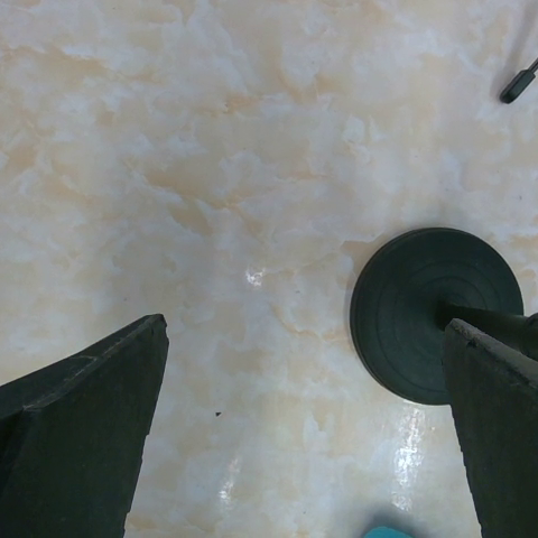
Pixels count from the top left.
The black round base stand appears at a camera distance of 0.287 meters.
